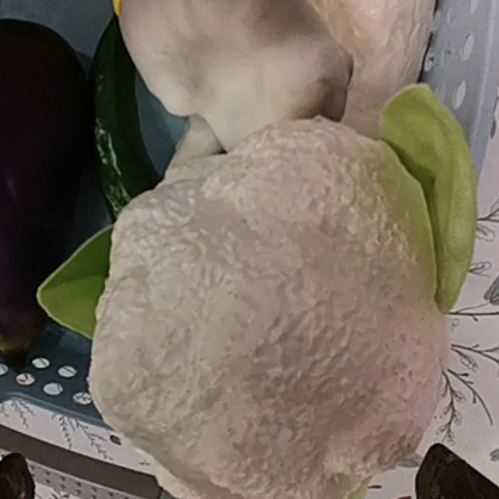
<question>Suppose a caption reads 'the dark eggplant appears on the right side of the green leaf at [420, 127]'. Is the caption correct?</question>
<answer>no</answer>
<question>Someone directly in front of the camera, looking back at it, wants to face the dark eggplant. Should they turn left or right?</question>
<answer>right</answer>
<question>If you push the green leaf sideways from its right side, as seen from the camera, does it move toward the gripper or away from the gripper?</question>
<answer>toward the gripper</answer>
